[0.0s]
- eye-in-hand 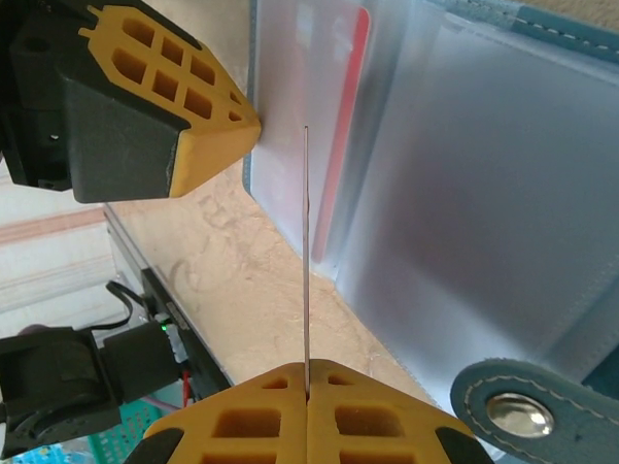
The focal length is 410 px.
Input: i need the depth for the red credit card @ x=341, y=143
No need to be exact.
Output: Roughly 12 centimeters.
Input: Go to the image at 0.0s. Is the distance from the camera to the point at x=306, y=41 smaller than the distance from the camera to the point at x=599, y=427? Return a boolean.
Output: False
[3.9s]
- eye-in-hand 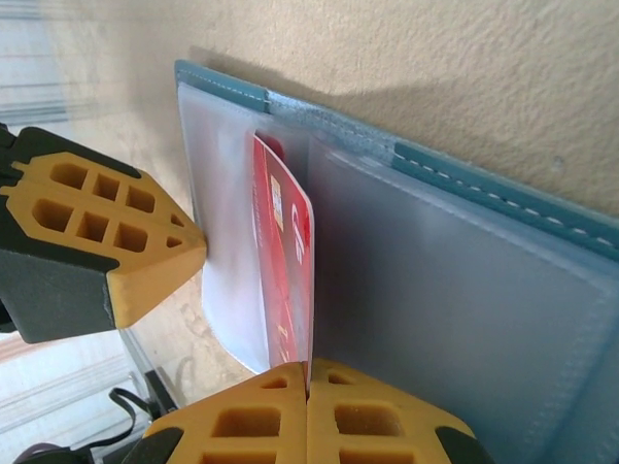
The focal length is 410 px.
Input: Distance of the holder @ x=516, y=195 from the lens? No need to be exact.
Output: Roughly 6 centimeters.
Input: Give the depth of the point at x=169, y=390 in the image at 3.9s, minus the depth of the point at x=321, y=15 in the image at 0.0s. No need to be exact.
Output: 27 centimeters.
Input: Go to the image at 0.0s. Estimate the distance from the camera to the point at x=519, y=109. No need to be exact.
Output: Roughly 8 centimeters.
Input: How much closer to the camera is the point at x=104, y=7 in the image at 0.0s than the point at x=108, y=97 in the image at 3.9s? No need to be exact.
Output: 14 centimeters.
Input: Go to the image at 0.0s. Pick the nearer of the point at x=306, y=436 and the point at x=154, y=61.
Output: The point at x=306, y=436.
